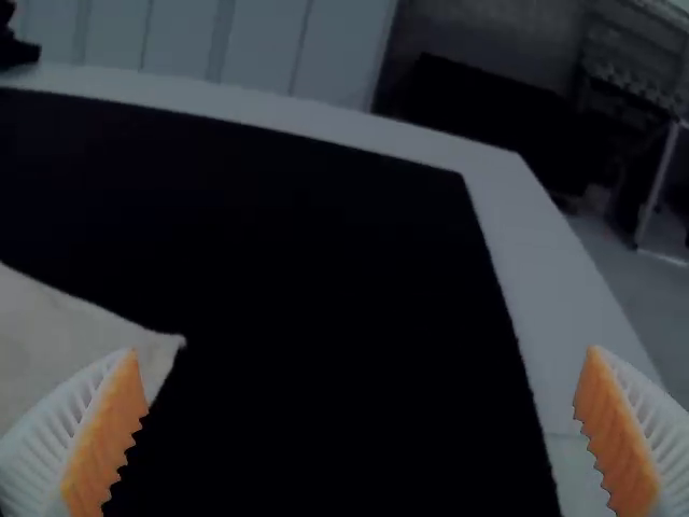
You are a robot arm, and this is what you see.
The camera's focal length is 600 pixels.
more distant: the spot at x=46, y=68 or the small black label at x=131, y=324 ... No small black label in view
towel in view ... Yes
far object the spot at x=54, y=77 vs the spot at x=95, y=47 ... spot at x=95, y=47
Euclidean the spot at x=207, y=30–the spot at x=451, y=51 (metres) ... 1.65
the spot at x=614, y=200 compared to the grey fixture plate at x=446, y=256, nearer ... Not visible
